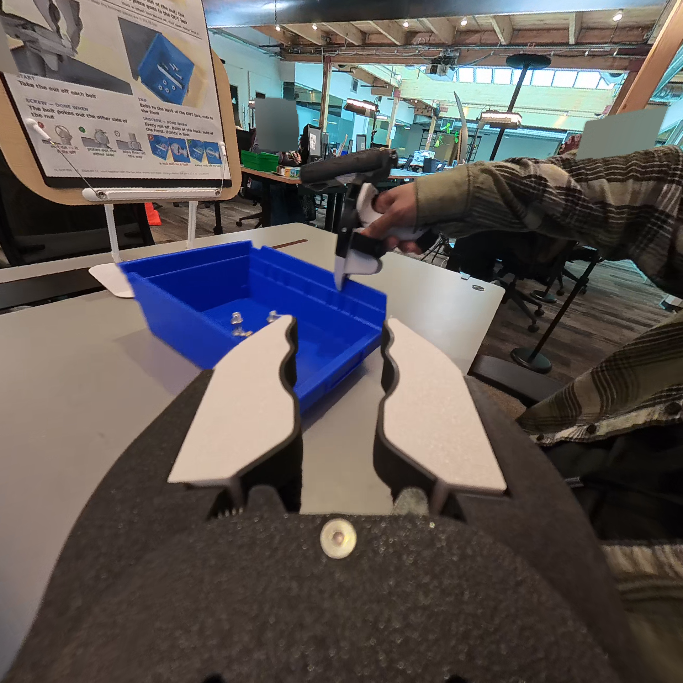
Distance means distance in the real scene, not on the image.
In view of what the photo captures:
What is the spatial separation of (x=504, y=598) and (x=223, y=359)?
8.9cm

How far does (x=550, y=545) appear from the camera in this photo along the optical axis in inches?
2.08

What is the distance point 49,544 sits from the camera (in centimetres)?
20.5

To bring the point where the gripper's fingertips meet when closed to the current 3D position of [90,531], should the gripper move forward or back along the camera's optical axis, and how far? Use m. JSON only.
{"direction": "back", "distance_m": 0.091}

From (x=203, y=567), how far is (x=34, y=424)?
0.363m

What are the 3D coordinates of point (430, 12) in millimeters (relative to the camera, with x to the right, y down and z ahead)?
(1057, -3899, 3398)

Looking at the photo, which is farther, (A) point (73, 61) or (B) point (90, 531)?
(A) point (73, 61)

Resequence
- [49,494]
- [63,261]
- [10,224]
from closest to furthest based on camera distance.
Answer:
[49,494]
[63,261]
[10,224]

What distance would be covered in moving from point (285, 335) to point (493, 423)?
75 millimetres

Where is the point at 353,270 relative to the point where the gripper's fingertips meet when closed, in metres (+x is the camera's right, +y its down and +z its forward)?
(0.017, -0.088, 0.253)

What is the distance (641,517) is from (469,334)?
0.362 metres

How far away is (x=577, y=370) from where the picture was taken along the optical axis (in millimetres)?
1872

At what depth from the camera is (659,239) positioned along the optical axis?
30.9 centimetres

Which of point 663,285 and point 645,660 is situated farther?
point 663,285

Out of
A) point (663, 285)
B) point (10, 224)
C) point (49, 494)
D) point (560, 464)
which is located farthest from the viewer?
point (10, 224)

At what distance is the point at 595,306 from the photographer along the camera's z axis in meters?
2.919

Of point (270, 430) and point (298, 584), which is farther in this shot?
point (270, 430)

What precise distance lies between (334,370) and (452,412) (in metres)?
0.240

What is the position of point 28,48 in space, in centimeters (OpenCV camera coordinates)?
(-37.0, -34.6, 33.9)

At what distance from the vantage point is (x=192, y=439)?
0.229 feet

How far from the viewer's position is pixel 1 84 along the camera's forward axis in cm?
33.2

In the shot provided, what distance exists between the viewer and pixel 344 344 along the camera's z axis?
17.72 inches

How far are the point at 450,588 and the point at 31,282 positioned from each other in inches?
28.09

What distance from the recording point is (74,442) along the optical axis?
0.884 ft

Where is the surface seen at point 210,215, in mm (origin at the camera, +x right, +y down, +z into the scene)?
(-1716, -1655, 3761)

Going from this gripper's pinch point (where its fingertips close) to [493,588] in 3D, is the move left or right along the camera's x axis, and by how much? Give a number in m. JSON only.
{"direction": "right", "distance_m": 0.024}

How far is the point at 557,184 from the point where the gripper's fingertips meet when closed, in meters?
0.330
